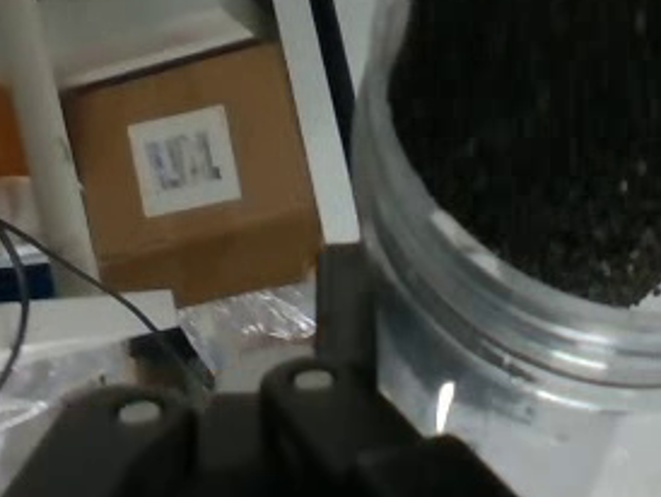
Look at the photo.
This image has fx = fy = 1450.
Measured from the camera, the surface at [240, 408] is 0.15 m away.
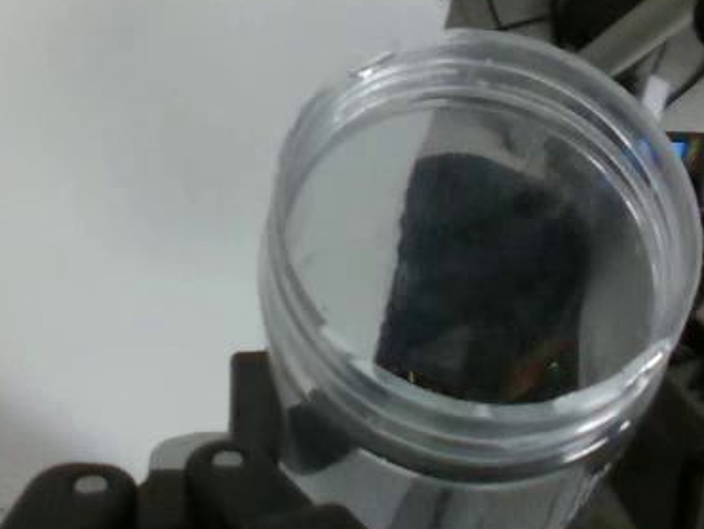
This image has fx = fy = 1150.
Measured from the camera, the surface at [664, 488] is 0.17 m away.
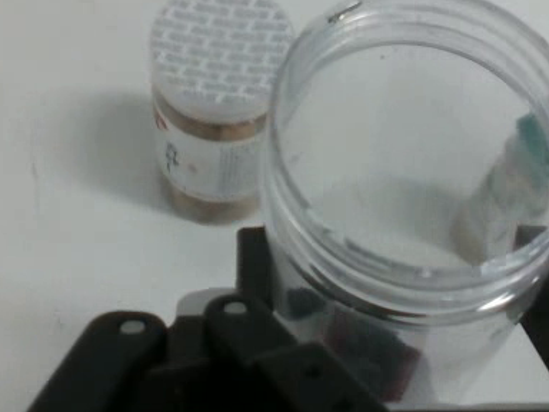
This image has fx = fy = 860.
Measured from the camera, the white-lidded jar at [215, 105] is 0.36 m away.
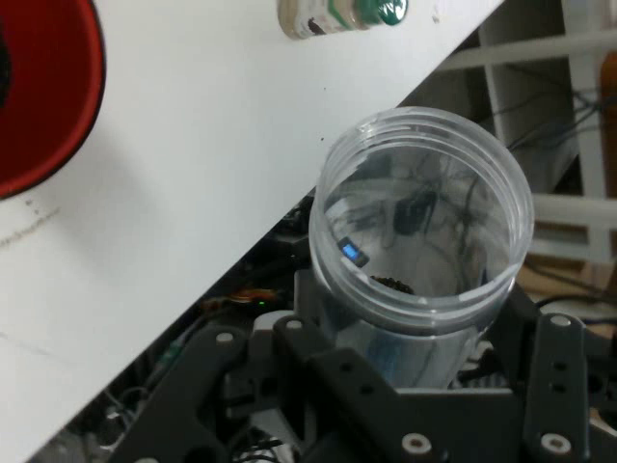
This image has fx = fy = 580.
Measured from the camera, the surface at [254, 346] is 0.15 m away.
